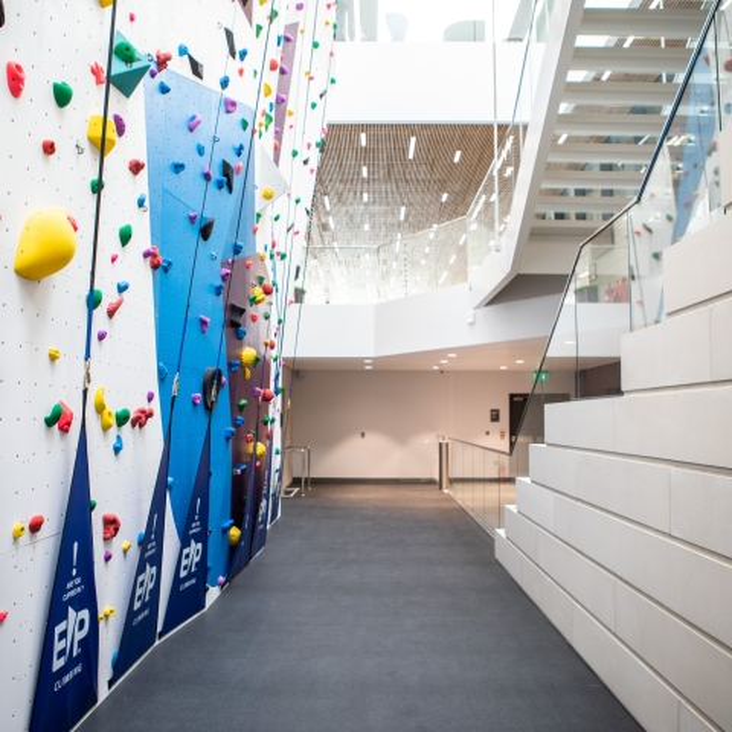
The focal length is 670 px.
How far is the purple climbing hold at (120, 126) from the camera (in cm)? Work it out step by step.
Edge pixels: (115, 113), (122, 136)
True size ≈ 11.7 cm
Size in pixels = √((122 − 115)² + (136 − 113)²) = 24 px
Depth = focal length × true size / size in pixels = 670 × 11.7 / 24 = 326.6 cm
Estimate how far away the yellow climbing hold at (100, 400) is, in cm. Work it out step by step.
Edge pixels: (97, 386), (101, 413)
True size ≈ 12.8 cm
Size in pixels = √((101 − 97)² + (413 − 386)²) = 27 px
Depth = focal length × true size / size in pixels = 670 × 12.8 / 27 = 317.6 cm
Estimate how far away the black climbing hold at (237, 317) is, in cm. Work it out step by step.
Edge pixels: (235, 303), (235, 328)
True size ≈ 19.4 cm
Size in pixels = 328 − 303 = 25 px
Depth = focal length × true size / size in pixels = 670 × 19.4 / 25 = 519.9 cm
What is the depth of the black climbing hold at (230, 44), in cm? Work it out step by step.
Edge pixels: (227, 27), (234, 59)
True size ≈ 22.4 cm
Size in pixels = √((234 − 227)² + (59 − 27)²) = 33 px
Depth = focal length × true size / size in pixels = 670 × 22.4 / 33 = 454.8 cm
